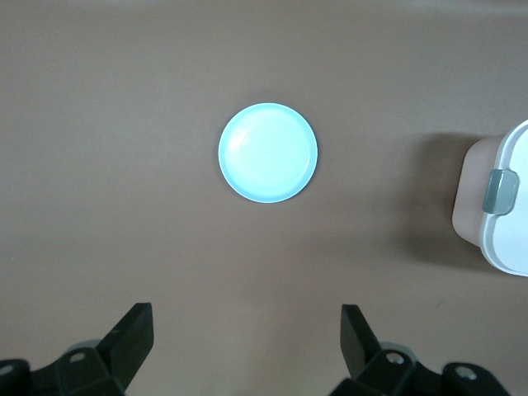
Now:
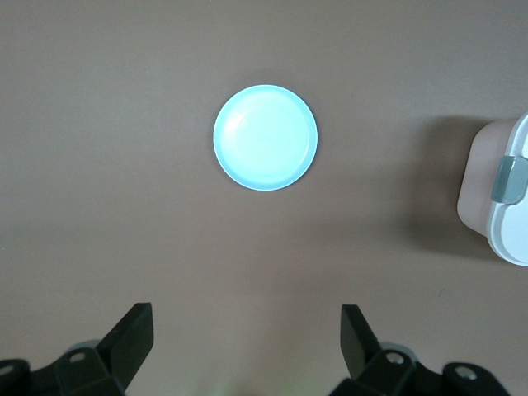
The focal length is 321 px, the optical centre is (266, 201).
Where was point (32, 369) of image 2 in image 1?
on the gripper
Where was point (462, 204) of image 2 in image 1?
[456, 216]
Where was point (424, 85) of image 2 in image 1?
[417, 104]
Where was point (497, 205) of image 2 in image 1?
[488, 215]
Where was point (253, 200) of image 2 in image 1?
[256, 212]
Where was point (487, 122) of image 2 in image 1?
[478, 138]
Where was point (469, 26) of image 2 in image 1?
[458, 51]
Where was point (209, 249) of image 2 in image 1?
[212, 259]
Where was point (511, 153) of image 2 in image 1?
[500, 167]
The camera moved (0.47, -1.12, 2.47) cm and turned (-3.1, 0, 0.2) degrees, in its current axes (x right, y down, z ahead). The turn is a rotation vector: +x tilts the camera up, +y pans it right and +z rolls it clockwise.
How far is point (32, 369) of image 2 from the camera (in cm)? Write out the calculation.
Match in image 1: it moves with the camera, so can't triangulate
Depth by eye ≈ 68.5 cm
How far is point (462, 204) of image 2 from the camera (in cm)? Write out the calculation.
Match in image 1: (456, 216)
Lens distortion: small
With the camera's turn undone = (456, 216) rotated by (3.1, 0, -0.2) degrees = (456, 198)
Parallax in x = 456 - 462 = -6 px, too small to triangulate
Depth by eye ≈ 56.8 cm
